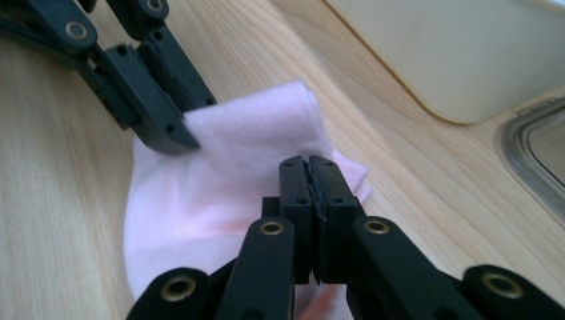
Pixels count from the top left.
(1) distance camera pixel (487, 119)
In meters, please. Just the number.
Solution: 0.183
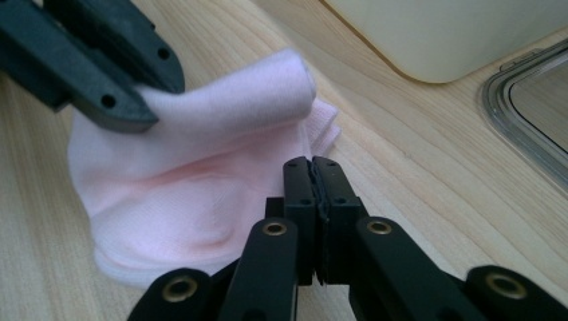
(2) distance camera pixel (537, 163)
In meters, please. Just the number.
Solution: 0.143
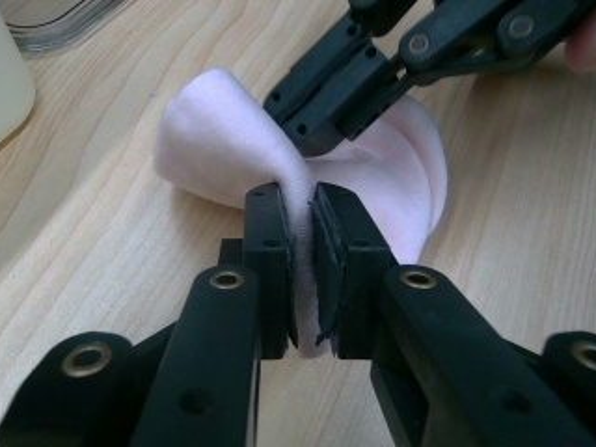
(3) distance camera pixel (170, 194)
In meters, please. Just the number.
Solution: 0.155
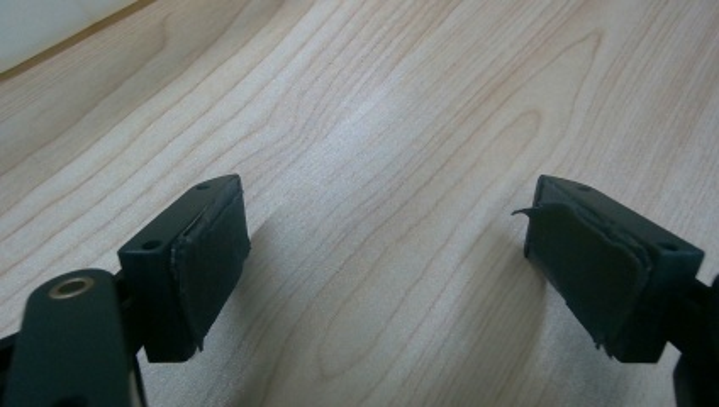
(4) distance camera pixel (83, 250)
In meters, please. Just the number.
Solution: 0.101
